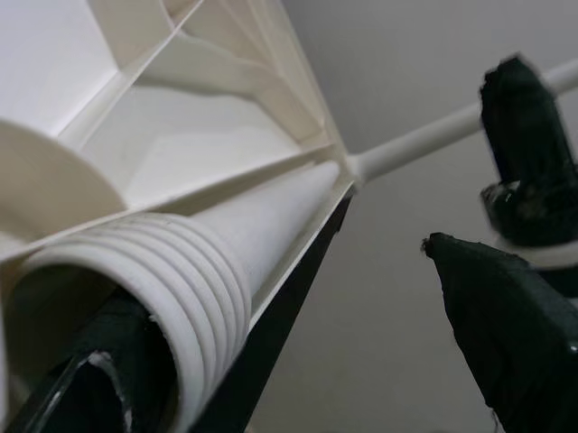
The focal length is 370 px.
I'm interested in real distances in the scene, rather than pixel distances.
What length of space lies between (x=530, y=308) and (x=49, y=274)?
3.40 inches

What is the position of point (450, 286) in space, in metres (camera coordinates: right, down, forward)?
(0.040, 0.019, 0.091)

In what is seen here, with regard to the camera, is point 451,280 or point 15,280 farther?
point 451,280

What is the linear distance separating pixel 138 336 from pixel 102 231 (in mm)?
24

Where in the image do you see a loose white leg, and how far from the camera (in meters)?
[226,271], 0.076 meters

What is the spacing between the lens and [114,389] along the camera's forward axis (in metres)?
0.058

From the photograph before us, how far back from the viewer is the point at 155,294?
2.45 inches

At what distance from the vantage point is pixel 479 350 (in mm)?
78

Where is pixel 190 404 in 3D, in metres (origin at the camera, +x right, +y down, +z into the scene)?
(-0.017, 0.034, 0.065)

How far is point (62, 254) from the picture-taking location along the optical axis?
6.4 centimetres

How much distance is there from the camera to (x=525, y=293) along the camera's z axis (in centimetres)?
6.6

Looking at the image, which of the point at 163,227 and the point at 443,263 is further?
the point at 443,263

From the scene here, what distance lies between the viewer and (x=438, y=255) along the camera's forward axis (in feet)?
0.325

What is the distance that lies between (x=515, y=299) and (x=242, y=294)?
5.4cm

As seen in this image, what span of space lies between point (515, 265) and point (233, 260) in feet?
0.188

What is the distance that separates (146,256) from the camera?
65 millimetres

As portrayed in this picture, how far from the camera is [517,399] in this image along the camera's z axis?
6.6cm
